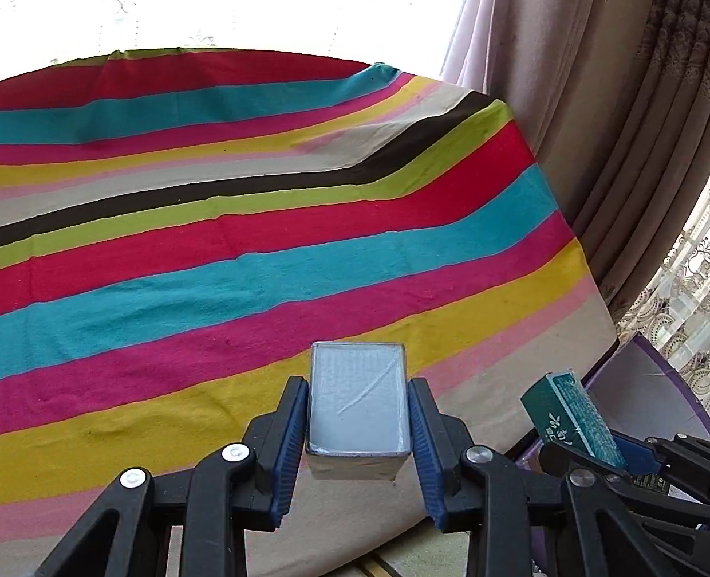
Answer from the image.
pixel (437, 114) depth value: 18 in
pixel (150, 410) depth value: 7 in
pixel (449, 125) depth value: 17 in
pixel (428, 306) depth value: 11 in
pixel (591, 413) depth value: 5 in
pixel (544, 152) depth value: 25 in
